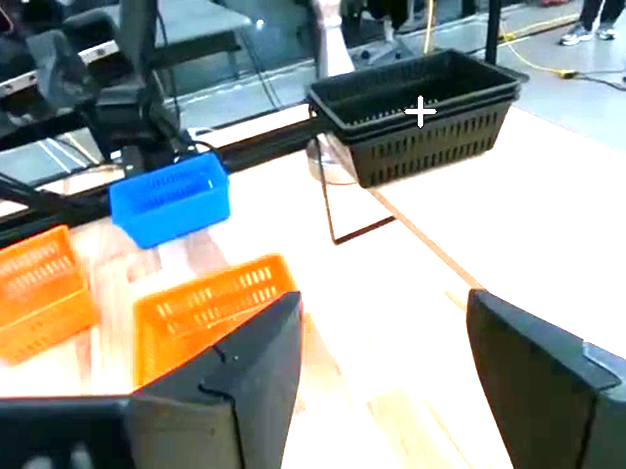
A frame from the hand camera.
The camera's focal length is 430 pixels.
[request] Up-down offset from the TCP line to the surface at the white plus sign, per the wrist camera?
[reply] Looks like 3.2 cm up.
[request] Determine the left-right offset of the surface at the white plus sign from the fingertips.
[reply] That's 4.1 cm to the right.
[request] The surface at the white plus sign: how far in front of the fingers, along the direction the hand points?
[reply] That'd be 23.7 cm.
